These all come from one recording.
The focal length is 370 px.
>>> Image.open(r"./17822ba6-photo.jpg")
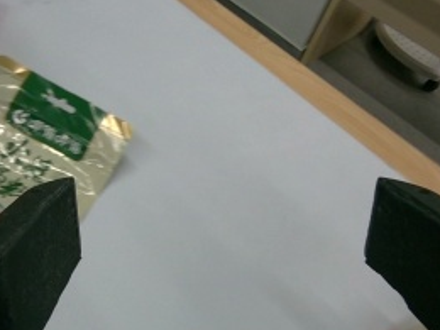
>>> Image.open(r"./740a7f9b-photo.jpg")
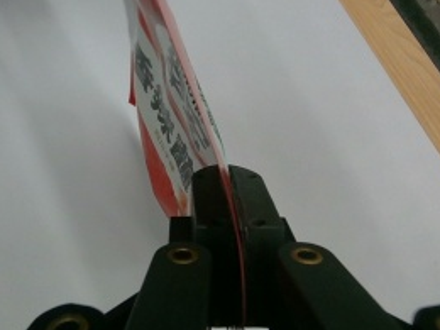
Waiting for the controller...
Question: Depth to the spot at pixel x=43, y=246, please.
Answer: 10.9in.

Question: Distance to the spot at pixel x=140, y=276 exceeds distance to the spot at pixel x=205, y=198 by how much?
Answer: 7.6in.

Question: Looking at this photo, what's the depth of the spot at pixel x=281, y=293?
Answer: 2.7in.

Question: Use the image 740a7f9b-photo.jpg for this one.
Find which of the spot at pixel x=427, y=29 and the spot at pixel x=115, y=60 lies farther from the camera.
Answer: The spot at pixel x=427, y=29.

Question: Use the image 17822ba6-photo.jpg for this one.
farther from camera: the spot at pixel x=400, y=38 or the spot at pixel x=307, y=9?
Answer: The spot at pixel x=400, y=38.

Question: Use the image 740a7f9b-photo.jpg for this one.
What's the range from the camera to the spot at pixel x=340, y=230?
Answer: 13.3in.

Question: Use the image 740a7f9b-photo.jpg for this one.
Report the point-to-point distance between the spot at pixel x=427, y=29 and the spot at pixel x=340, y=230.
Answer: 50.2in.

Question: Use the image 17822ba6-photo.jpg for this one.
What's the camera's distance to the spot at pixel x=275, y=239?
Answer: 12.4in.

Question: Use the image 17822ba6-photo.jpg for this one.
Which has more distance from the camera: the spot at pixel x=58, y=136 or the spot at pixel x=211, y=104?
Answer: The spot at pixel x=211, y=104.

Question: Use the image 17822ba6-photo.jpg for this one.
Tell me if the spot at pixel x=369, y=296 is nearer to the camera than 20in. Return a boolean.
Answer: True

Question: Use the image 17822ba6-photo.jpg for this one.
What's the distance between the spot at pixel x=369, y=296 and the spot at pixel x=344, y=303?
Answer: 1.0in.

